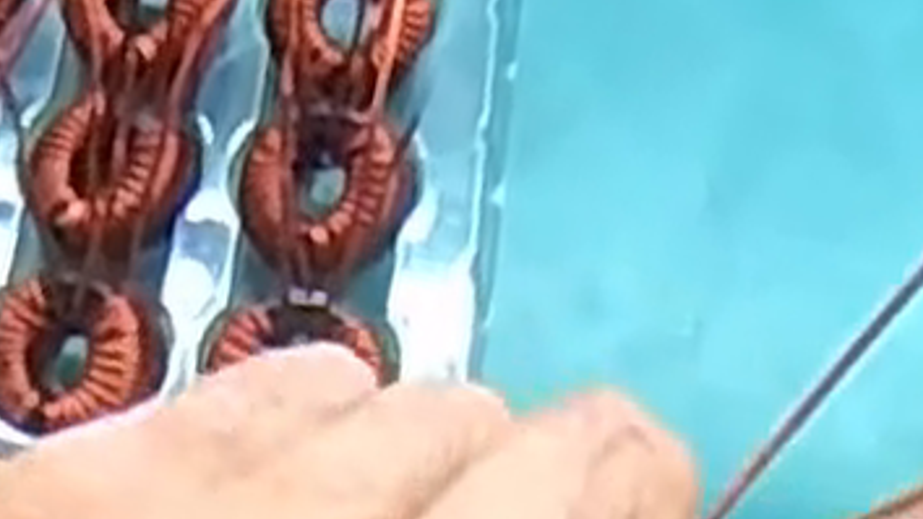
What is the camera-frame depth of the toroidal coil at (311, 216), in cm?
32.2
